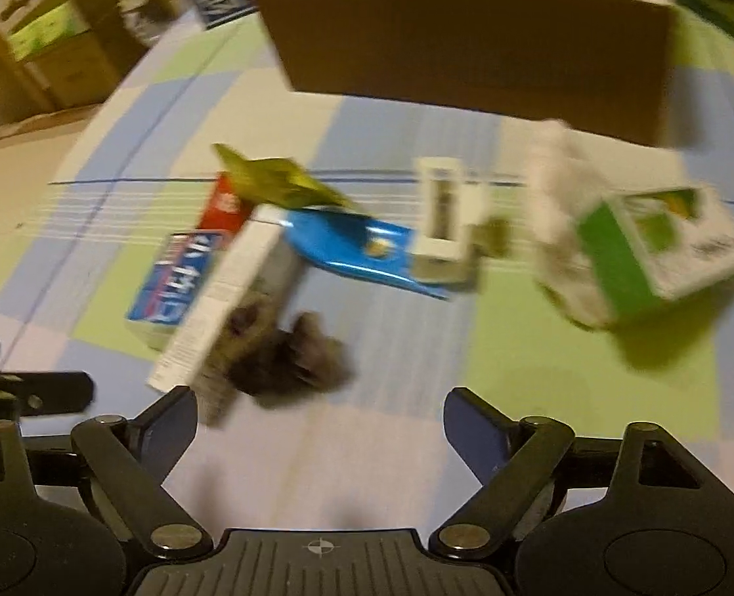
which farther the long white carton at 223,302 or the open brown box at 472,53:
The open brown box
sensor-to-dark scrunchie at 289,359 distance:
0.25 m
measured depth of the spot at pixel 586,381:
0.25 m
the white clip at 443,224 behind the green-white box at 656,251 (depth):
0.09 m
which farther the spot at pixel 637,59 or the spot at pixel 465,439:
The spot at pixel 637,59
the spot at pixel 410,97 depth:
0.40 m
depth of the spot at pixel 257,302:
0.29 m
